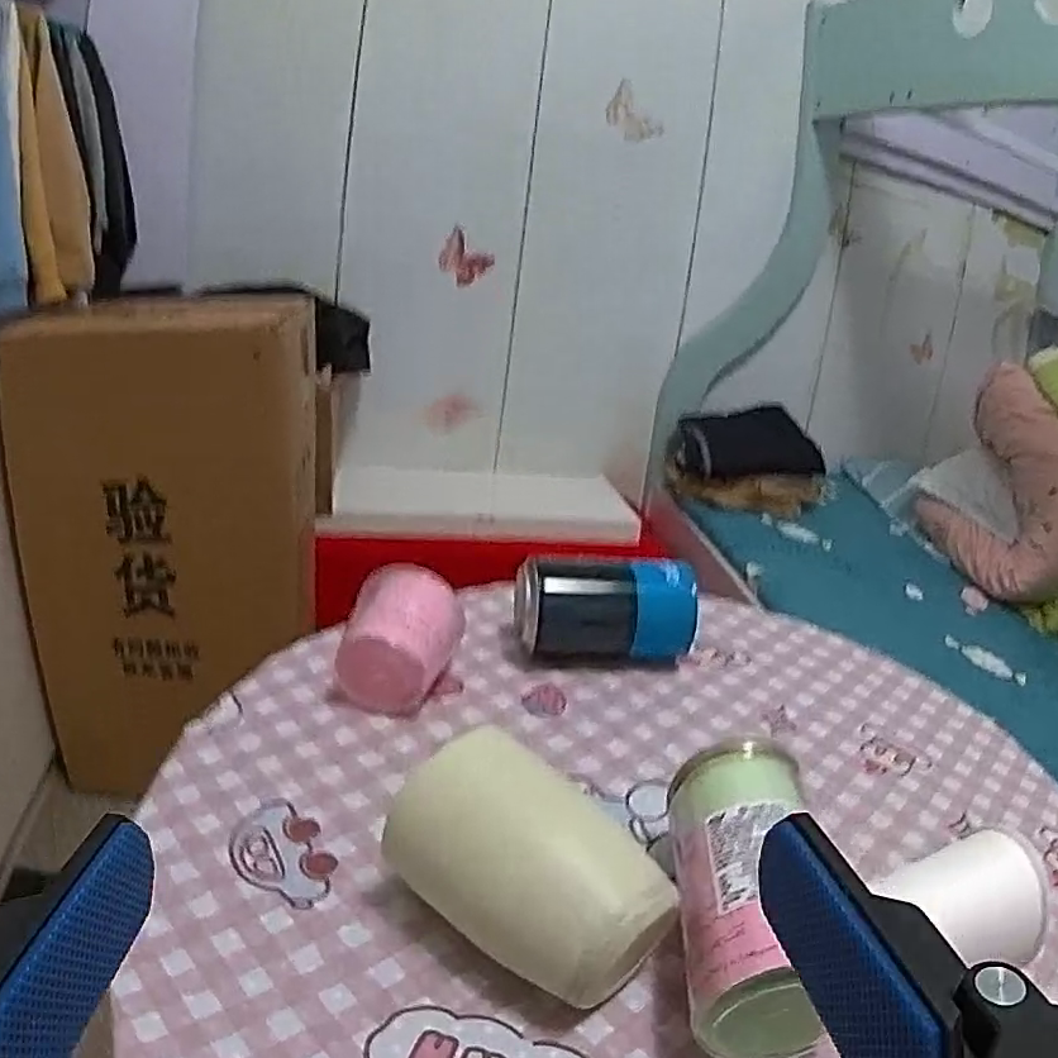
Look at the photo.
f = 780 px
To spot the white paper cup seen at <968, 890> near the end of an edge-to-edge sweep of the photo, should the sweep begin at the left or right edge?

Left.

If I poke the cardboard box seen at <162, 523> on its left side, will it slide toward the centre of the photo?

Yes.

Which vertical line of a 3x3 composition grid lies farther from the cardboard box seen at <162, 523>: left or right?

Right.

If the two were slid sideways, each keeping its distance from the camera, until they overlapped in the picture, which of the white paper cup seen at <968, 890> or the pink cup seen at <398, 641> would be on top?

The white paper cup.

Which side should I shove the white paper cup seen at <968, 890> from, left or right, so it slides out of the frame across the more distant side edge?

Right.

